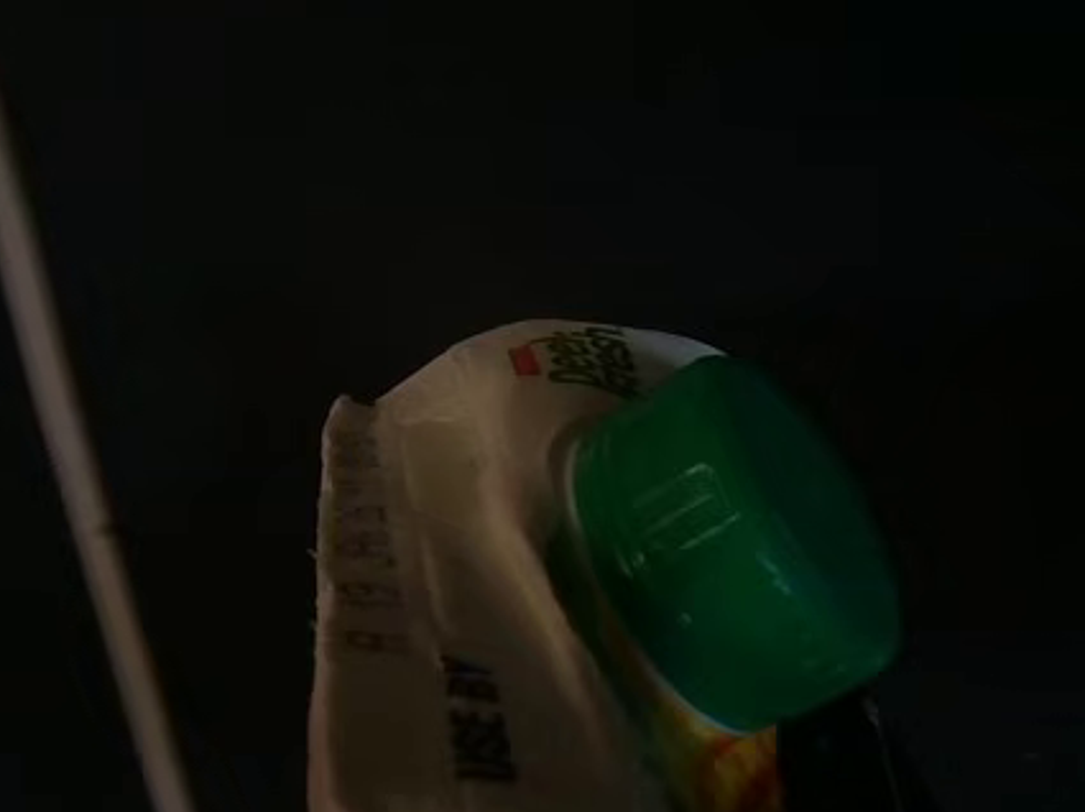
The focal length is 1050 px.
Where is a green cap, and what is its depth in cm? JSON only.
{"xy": [731, 547], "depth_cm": 6.6}
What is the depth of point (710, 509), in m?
0.066
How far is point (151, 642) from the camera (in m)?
0.406
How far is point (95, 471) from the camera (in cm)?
40.3
